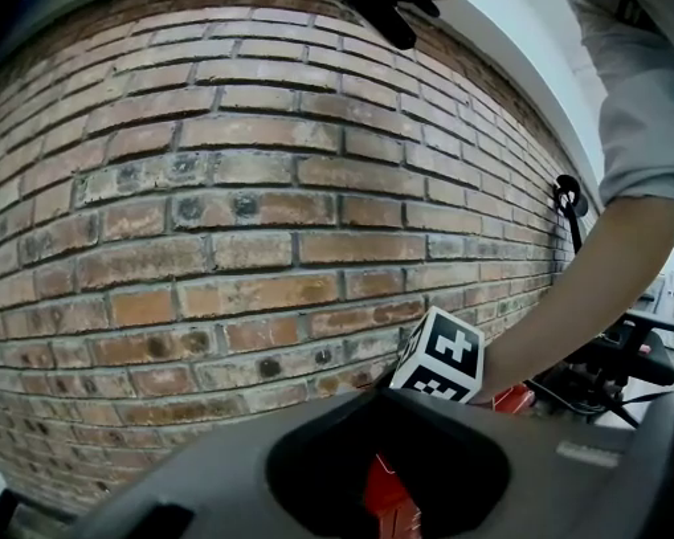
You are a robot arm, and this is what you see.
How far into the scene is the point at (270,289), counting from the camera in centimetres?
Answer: 28.7cm
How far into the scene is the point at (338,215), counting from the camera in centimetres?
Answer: 31.0cm
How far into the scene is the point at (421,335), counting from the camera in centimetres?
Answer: 15.6cm
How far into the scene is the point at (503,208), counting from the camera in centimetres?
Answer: 44.6cm
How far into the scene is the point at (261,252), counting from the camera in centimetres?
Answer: 28.1cm
